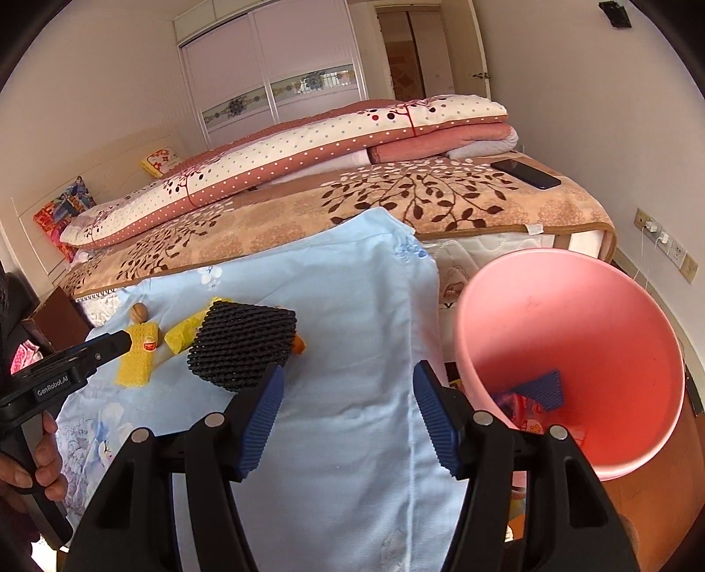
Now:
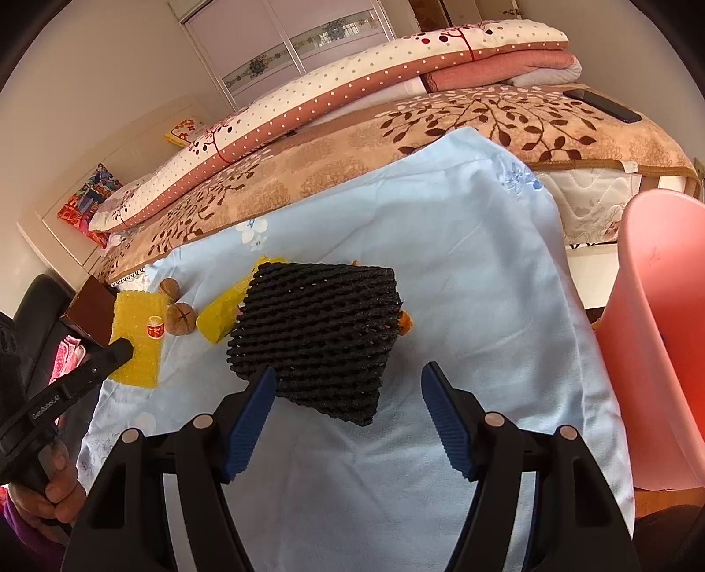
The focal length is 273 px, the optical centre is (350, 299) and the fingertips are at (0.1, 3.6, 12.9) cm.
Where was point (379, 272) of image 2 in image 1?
[285, 312]
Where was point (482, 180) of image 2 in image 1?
[380, 250]
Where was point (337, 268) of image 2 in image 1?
[261, 308]
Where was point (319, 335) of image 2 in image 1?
[246, 347]
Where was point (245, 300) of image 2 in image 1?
[202, 324]
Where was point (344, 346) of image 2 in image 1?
[260, 354]
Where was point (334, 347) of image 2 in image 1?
[254, 355]
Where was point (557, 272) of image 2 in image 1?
[411, 317]
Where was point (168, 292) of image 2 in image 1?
[139, 314]
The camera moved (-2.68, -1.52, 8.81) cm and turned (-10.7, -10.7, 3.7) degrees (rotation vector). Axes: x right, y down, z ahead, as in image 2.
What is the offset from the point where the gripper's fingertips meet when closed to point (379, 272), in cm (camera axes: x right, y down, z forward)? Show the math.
In image 1: (285, 312)
Lens distortion: small
With the camera's turn undone = (285, 312) rotated by (10.7, 10.7, -3.7) degrees = (336, 263)
Disparity in x = 336 - 379 = -43 px
Pixels from centre = 336 - 350 = -14 px
Depth = (focal length * move right - pixels from centre * move ahead) / disparity = (273 * (-2.68) - (-14) * 8.81) / (-43) = (-731.64 - (-123.34)) / (-43) = -608.3 / (-43) = 14.1 cm
Right of the camera = (x - centre x) * depth / focal length = (379 - 350) * 14.1 / 273 = 1.5 cm
Down from the camera = (y - centre y) * depth / focal length = (272 - 299) * 14.1 / 273 = -1.4 cm
From the fingertips = (right, down, depth) - fingertips = (1.5, -1.4, 14.1) - (0.1, 3.6, 12.9) = (1.4, -5.0, 1.2) cm
Between the fingers? no
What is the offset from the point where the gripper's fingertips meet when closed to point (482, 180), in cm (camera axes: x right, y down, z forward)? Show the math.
In image 1: (380, 250)
Lens distortion: too large to triangulate
Estimated depth ~ 20.0 cm
Right of the camera ~ 11.5 cm
Down from the camera ~ -10.3 cm
From the fingertips = (right, down, depth) - fingertips = (11.5, -10.3, 20.0) - (0.1, 3.6, 12.9) = (11.4, -13.9, 7.1) cm
Between the fingers? no
